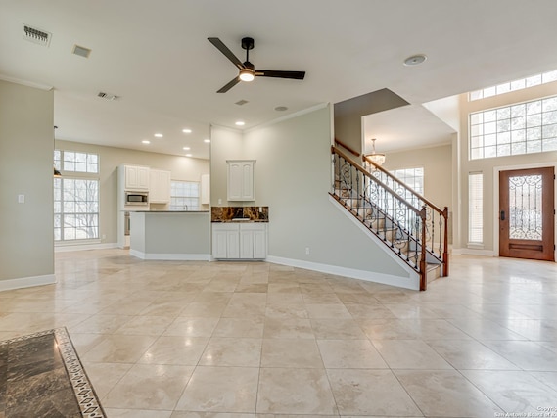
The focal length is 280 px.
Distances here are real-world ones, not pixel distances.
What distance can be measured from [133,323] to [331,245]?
10.9 feet

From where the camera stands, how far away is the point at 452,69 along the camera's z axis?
12.5 feet

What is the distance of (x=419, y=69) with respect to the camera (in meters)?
3.78

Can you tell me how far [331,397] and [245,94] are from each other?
4176 millimetres

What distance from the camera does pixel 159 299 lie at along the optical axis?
3492mm

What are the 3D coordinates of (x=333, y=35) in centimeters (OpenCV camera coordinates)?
(57, -184, 303)

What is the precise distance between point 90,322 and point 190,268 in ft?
8.68

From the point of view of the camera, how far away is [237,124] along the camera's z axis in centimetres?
614

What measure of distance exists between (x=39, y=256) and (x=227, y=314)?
3.20 m

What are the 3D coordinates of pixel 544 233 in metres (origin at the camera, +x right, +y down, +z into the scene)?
(5.58, 0.51, 6.21)

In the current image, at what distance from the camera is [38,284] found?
3.99 m

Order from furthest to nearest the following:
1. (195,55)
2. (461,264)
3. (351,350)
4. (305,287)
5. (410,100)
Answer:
(461,264) > (410,100) > (305,287) > (195,55) > (351,350)

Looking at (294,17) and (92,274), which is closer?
(294,17)

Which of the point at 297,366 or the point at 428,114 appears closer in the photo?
the point at 297,366

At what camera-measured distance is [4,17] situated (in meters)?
2.58

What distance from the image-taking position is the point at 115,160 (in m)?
8.32

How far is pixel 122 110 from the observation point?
520 cm

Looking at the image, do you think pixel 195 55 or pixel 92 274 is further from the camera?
pixel 92 274

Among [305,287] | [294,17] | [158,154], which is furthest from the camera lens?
[158,154]

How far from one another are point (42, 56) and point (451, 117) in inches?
305

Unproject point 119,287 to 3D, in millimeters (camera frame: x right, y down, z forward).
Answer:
(-2315, 1140, 3996)

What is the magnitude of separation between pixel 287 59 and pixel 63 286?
4444 mm

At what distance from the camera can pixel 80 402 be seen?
159 cm
